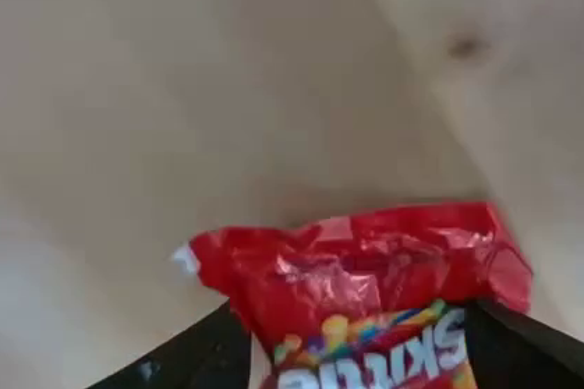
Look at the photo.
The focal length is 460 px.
**Question:** How far sideways, vertically and forward or back is the red candy packet at (344,286) from the tool tip? Measure in centimeters. Tell me briefly.
**Answer:** The red candy packet at (344,286) is 0.7 cm left, 1.2 cm up and 0.5 cm back.

